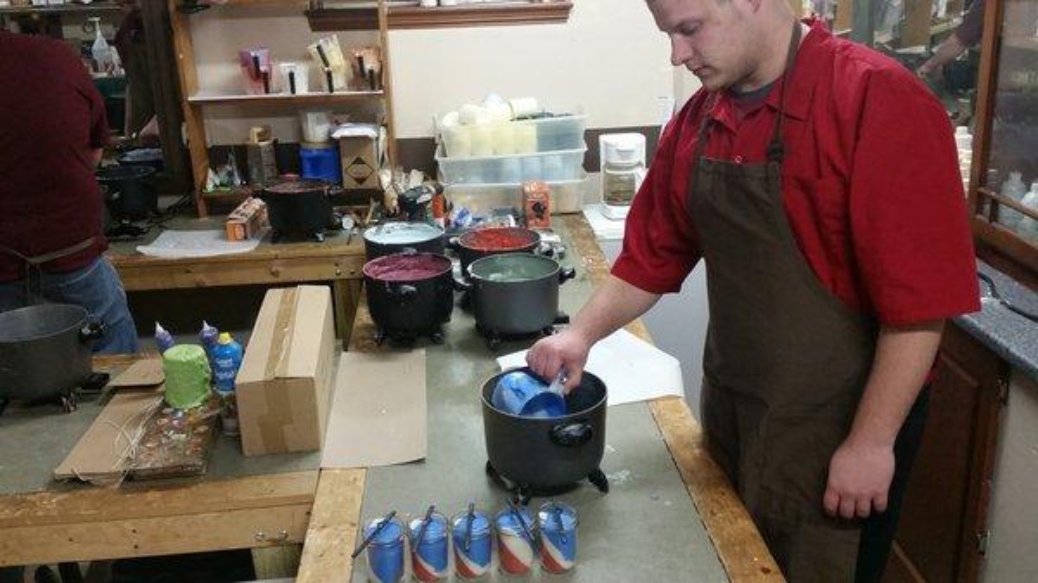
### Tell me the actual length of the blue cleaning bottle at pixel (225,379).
About 21 cm

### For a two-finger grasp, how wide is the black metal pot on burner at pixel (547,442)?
About 22 cm

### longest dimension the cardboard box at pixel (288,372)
About 33 cm

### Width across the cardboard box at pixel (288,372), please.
About 17 cm

